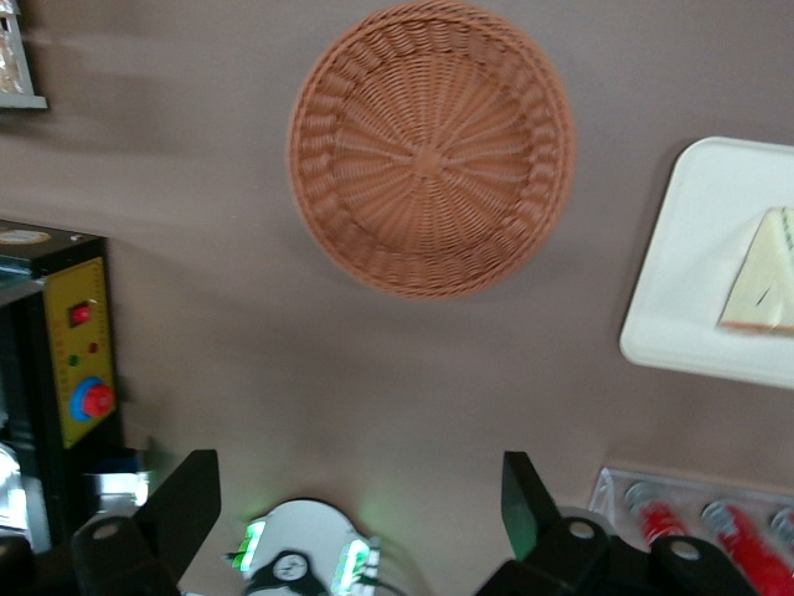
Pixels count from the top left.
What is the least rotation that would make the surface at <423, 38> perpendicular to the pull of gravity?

about 59 deg

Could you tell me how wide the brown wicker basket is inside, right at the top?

about 27 centimetres

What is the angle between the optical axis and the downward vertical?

about 21 deg

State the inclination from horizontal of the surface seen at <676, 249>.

about 0 deg

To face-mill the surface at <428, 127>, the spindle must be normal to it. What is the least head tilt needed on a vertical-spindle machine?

about 2 deg

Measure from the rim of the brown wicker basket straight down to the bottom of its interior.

about 5 centimetres

